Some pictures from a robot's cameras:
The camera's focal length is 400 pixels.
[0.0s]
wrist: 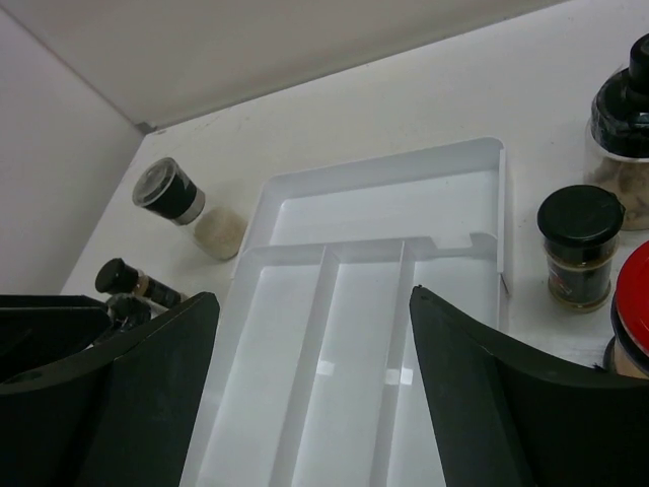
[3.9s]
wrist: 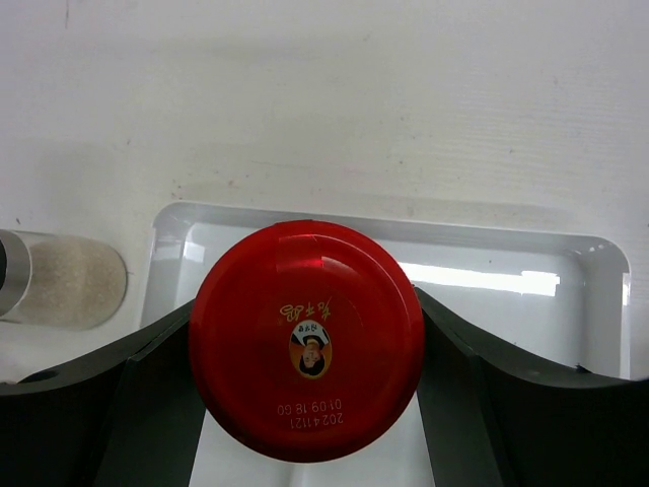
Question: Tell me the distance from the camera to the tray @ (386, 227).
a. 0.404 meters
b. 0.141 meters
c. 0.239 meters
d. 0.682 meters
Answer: c

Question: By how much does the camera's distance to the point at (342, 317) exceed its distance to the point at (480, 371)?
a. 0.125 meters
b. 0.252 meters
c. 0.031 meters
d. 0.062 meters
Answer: c

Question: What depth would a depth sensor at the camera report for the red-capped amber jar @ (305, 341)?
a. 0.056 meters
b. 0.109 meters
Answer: b

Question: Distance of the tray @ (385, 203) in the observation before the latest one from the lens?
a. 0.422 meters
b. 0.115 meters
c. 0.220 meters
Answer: a

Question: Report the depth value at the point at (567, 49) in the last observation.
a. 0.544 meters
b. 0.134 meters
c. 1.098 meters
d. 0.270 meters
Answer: d

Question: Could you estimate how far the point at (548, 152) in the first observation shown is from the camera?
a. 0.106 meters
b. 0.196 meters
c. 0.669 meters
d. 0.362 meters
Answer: d

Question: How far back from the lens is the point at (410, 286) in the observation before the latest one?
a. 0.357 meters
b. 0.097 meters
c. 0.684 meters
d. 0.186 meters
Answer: a

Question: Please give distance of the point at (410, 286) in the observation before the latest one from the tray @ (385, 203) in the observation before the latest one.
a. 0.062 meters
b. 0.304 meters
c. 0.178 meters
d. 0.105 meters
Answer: d

